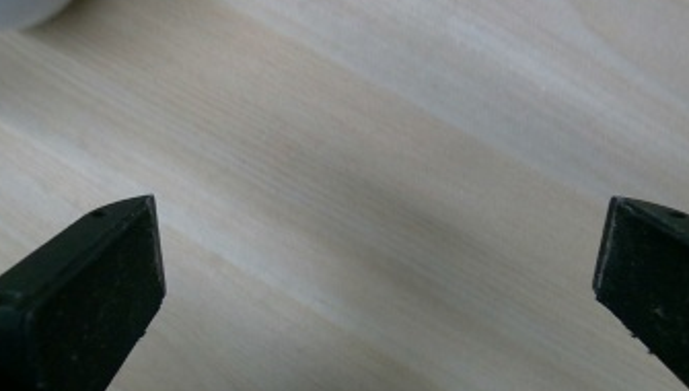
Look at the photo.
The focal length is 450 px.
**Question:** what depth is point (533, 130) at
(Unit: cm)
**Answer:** 15.9

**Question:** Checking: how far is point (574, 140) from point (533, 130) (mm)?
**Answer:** 15

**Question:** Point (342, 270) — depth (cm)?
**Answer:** 16.4

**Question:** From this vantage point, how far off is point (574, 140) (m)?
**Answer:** 0.158

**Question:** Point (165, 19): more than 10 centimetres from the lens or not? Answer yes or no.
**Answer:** Yes

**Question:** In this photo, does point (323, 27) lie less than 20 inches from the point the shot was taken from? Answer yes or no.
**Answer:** Yes

